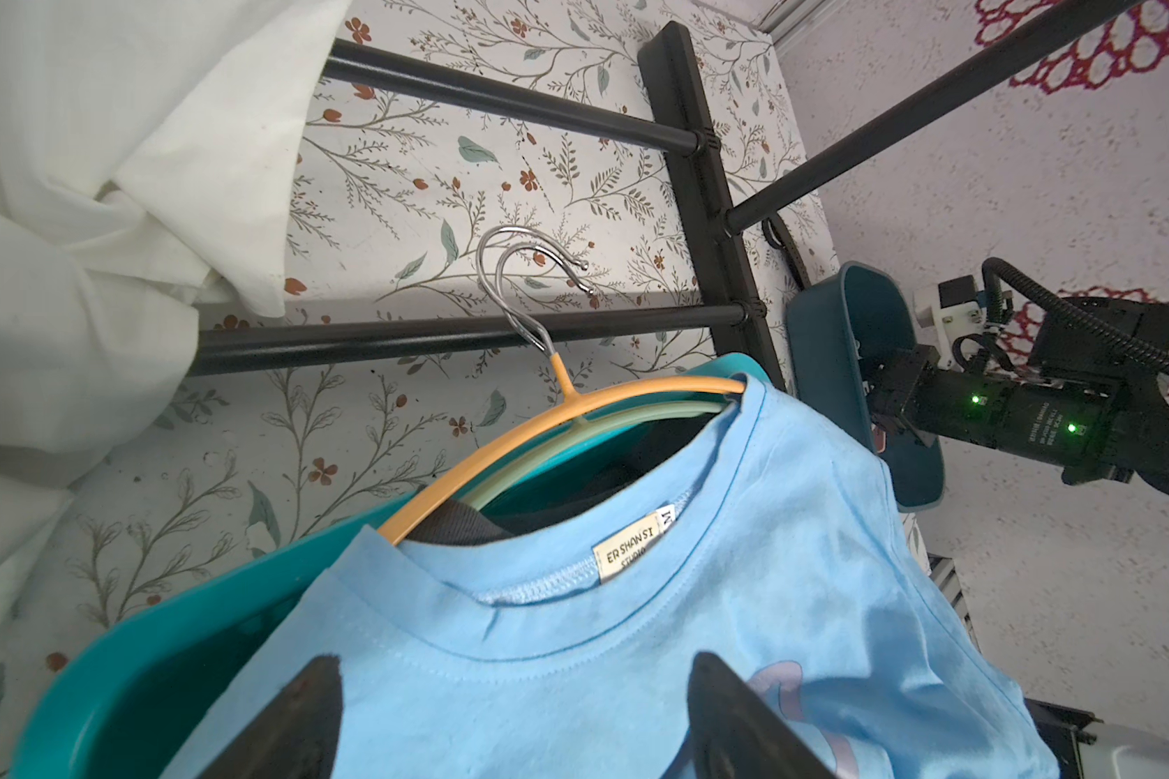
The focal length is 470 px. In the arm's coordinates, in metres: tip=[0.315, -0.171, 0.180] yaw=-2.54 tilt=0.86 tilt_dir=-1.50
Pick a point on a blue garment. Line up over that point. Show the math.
Blue garment: at (514, 724)
Spot straight below the gripper: (437, 635)
Gap right in the picture ≈ 0.029 m
Gap up in the picture ≈ -0.028 m
Picture right, in the arm's axes = (cos(yaw), sin(yaw)) = (cos(-2.54), sin(-2.54)) = (-0.824, -0.566)
Picture up, in the arm's axes = (-sin(yaw), cos(yaw)) = (0.566, -0.824)
Move = gap right × picture right + gap up × picture up = 0.029 × (-0.824, -0.566) + (-0.028) × (0.566, -0.824) = (-0.040, 0.007) m
New position = tip + move = (0.315, -0.171) + (-0.040, 0.007) = (0.275, -0.164) m
Distance to move = √((-0.040)² + 0.007²) = 0.041 m
Lined up before moving (within 0.02 m)? 0.041 ≥ 0.02, so no
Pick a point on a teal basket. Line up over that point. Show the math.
Teal basket: at (128, 699)
Spot straight below the gripper: (437, 635)
Gap right in the picture ≈ -0.073 m
Gap up in the picture ≈ -0.011 m
Picture right, in the arm's axes = (cos(yaw), sin(yaw)) = (cos(-2.54), sin(-2.54)) = (-0.824, -0.566)
Picture up, in the arm's axes = (-sin(yaw), cos(yaw)) = (0.566, -0.824)
Move = gap right × picture right + gap up × picture up = -0.073 × (-0.824, -0.566) + (-0.011) × (0.566, -0.824) = (0.054, 0.050) m
New position = tip + move = (0.315, -0.171) + (0.054, 0.050) = (0.369, -0.121) m
Distance to move = √(0.054² + 0.050²) = 0.074 m
Lined up before moving (within 0.02 m)? 0.074 ≥ 0.02, so no
